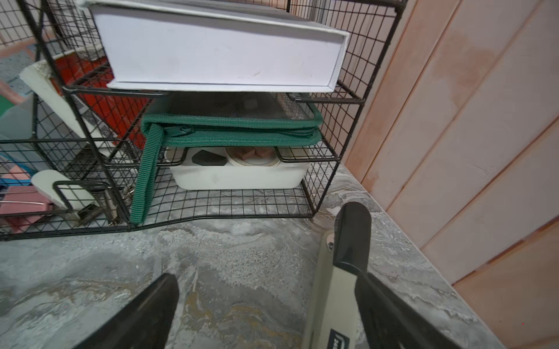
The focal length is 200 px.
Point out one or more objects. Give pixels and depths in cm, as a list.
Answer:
- white box (224, 57): 13.9 cm
- green zip pouch (230, 133): 19.6 cm

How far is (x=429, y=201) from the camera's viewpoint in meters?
0.282

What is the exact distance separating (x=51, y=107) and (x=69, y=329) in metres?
0.204

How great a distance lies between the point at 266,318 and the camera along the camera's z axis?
176mm

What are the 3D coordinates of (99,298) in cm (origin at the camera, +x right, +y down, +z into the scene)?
(-15.4, 10.6, 17.6)

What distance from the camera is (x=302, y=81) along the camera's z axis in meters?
0.162

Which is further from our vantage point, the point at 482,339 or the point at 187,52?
the point at 482,339

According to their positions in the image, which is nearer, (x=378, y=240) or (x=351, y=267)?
(x=351, y=267)

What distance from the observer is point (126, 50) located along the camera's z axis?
12.5cm

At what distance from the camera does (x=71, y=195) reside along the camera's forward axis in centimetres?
20.6

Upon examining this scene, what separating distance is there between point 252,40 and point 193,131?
0.310 feet

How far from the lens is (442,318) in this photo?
0.193 metres

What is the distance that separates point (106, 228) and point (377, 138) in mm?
414

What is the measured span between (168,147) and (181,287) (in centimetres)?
12.7

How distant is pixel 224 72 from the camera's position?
0.473ft

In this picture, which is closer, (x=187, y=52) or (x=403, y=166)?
(x=187, y=52)

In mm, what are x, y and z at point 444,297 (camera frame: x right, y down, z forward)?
(185, 125, 208)

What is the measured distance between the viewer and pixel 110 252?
206mm
